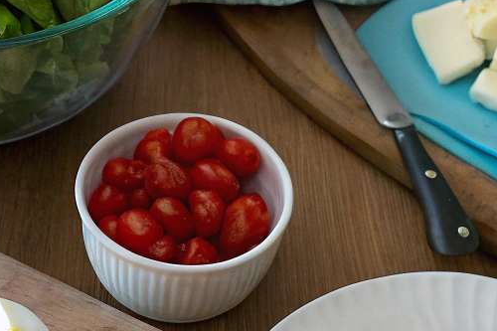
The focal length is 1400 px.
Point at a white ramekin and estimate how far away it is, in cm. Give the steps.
Position in the image: (165, 276)
Opposite edges: (85, 246), (287, 224)
Span in the image = sqrt((287 - 85)**2 + (246 - 224)**2) = 203 px
Physical span ~ 10.2 cm
Depth = focal length * physical span / span in the image = 1400 * 10.2 / 203 = 70.3 cm
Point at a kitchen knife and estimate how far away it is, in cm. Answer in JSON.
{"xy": [409, 142], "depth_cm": 79.7}
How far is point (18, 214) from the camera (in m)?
0.78
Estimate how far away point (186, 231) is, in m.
0.71
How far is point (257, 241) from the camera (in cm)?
70.5
